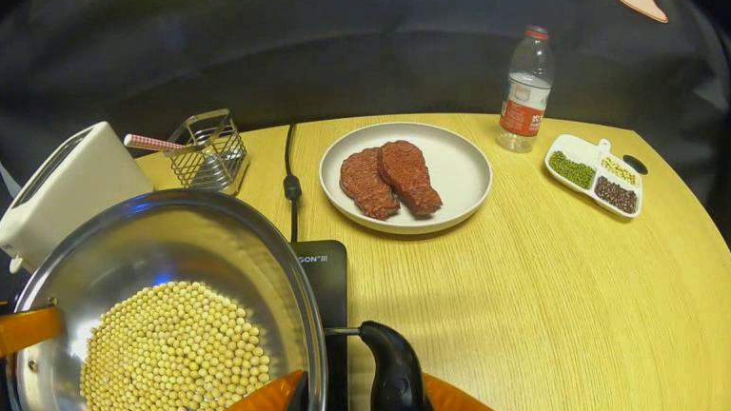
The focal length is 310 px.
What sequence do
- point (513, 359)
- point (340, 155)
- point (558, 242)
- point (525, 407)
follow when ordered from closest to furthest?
1. point (525, 407)
2. point (513, 359)
3. point (558, 242)
4. point (340, 155)

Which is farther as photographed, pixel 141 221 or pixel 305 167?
pixel 305 167

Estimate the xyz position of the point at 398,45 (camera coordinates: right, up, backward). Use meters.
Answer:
(0.055, 0.296, -0.429)

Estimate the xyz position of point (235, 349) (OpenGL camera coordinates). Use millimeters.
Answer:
(-85, -104, -165)

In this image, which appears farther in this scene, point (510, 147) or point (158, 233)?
point (510, 147)

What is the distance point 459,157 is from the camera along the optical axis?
40.4cm

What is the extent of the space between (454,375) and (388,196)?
0.730ft

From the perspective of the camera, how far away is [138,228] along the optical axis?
0.19 m

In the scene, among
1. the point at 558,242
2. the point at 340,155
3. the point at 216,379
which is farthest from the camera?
the point at 340,155

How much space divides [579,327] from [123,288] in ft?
1.39

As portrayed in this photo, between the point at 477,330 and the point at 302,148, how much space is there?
1.232 feet

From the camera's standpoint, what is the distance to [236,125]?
50.6cm

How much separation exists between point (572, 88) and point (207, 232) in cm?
65.0

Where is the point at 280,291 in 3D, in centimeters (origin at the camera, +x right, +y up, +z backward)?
(-4.7, -5.3, -15.7)

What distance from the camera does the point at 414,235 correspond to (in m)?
0.33

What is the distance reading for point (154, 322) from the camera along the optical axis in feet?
0.59

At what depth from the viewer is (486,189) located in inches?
12.78

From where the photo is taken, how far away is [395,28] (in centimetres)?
40.4

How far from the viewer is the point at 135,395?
0.13m

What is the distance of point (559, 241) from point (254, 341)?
32.8cm

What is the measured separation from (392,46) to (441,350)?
0.48m

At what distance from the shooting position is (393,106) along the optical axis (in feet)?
1.71

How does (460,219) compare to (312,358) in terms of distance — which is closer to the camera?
(312,358)
